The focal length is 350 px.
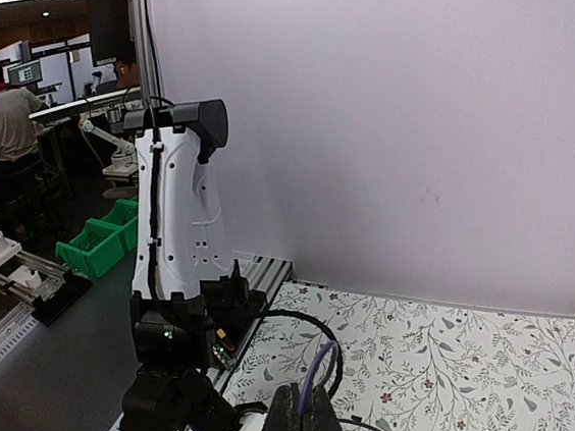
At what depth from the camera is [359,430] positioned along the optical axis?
0.42m

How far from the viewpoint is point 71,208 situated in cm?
297.7

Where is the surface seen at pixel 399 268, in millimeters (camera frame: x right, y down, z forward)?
(236, 112, 703)

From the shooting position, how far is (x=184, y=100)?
0.68 meters

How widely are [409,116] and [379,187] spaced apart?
0.15 meters

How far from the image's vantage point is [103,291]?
0.71 metres

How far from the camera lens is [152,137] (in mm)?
337

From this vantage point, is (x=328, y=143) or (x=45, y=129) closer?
(x=328, y=143)

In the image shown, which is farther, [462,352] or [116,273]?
[116,273]

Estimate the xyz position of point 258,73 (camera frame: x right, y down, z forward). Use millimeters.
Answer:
(-55, -262, 606)

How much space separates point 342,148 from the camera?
2.045 feet

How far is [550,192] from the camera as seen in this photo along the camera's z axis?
51.4cm

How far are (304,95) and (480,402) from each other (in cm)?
60.2

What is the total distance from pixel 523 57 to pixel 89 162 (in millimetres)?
4306

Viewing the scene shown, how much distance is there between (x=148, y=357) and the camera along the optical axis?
32.2 centimetres

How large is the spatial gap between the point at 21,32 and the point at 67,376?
4.91 m

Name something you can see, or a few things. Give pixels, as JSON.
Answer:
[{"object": "pinched cord", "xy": [314, 368]}]

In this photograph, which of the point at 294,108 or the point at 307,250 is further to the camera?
the point at 307,250
